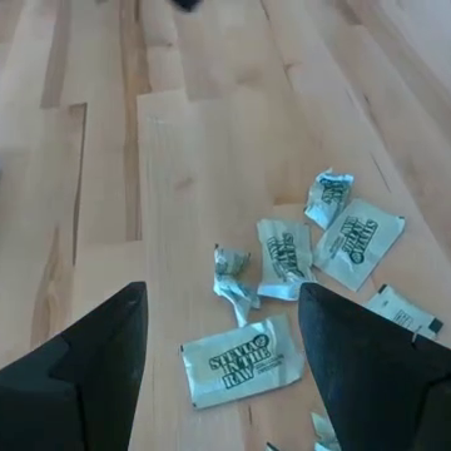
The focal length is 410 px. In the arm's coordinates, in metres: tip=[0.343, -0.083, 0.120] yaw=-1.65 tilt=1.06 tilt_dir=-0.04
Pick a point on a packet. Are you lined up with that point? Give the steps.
Packet: at (243, 362)
Spot straight below the gripper: (224, 421)
Offset right in the image ≈ 0.011 m
Offset up in the image ≈ 0.026 m
Image right, in the arm's axes = (cos(yaw), sin(yaw)) = (cos(-1.65), sin(-1.65)) = (-0.079, -0.997)
Image up, in the arm's axes = (-sin(yaw), cos(yaw)) = (0.997, -0.079)
Move = offset right * image right + offset up * image up = 0.011 * (-0.079, -0.997) + 0.026 * (0.997, -0.079) = (0.025, -0.013) m
New position = tip + move = (0.343, -0.083) + (0.025, -0.013) = (0.368, -0.096) m
Distance to move = sqrt(0.025^2 + (-0.013)^2) = 0.028 m
Lined up (within 0.02 m)? 0.028 >= 0.02, so no
